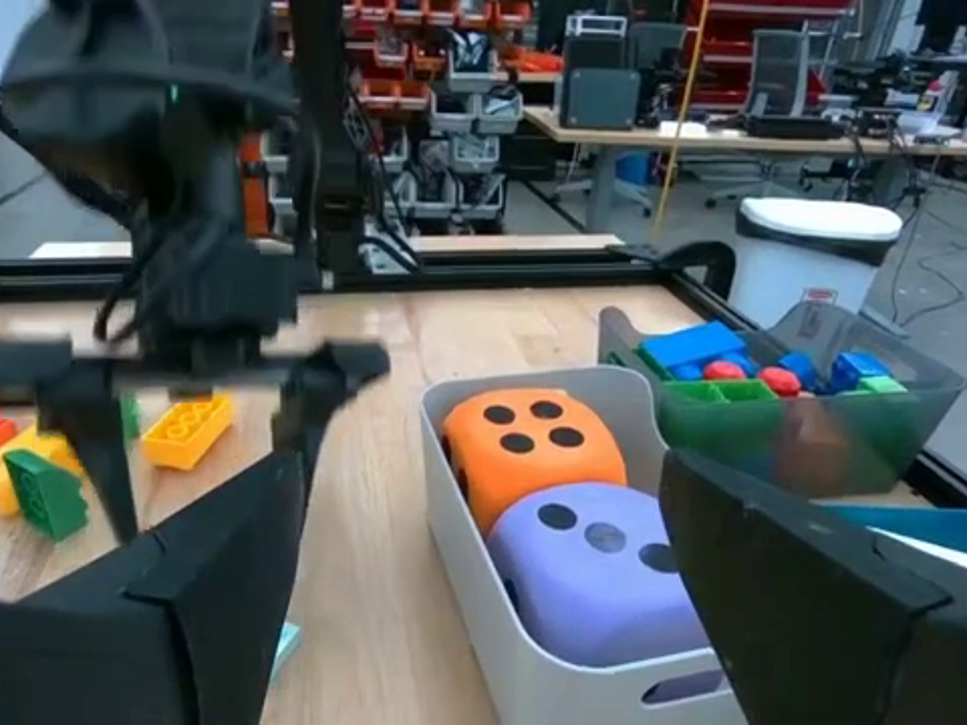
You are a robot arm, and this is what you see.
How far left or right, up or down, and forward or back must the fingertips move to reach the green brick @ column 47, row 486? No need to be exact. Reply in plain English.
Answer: The gripper-frame move from the fingertips to the green brick @ column 47, row 486 is 216 millimetres to the left, 128 millimetres down and 209 millimetres forward.
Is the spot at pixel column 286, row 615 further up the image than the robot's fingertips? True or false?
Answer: False.
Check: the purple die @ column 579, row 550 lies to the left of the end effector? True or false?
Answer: False
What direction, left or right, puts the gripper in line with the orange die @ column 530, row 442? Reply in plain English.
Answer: With the gripper as reference, the orange die @ column 530, row 442 sits to the right.
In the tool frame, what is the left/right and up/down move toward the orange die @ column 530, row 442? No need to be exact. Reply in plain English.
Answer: To center the orange die @ column 530, row 442 on the tool axis, the gripper moves 41 millimetres to the right and 91 millimetres down.
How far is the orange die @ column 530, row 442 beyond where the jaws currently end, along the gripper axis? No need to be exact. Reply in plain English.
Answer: Along where the gripper points, the separation between its tips and the orange die @ column 530, row 442 is 190 millimetres.
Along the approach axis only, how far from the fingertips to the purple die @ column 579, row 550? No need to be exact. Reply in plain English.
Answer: Measured along the approach axis, the fingertips are short of the purple die @ column 579, row 550 by 117 millimetres.
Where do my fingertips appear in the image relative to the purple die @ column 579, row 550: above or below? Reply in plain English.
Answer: In the image, the fingertips are above the purple die @ column 579, row 550.
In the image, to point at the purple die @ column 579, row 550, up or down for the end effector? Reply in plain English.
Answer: The gripper, to aim squarely at the purple die @ column 579, row 550, must move in the image down.
